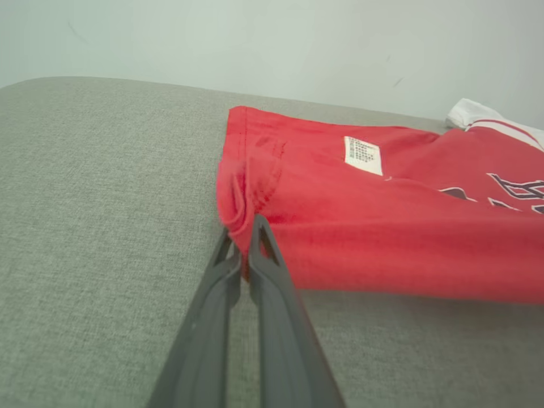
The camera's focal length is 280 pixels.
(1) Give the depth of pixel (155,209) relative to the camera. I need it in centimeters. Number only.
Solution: 16.6
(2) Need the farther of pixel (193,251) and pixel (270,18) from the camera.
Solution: pixel (270,18)
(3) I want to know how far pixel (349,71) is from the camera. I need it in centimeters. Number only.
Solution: 52.0
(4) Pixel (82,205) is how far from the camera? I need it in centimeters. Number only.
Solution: 16.0
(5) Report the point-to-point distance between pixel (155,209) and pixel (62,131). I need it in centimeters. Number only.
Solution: 13.9
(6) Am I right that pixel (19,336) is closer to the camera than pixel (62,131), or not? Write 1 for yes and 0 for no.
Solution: 1
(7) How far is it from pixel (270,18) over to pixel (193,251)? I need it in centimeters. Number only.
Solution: 46.3
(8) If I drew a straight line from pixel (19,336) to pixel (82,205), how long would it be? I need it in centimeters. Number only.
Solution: 8.1
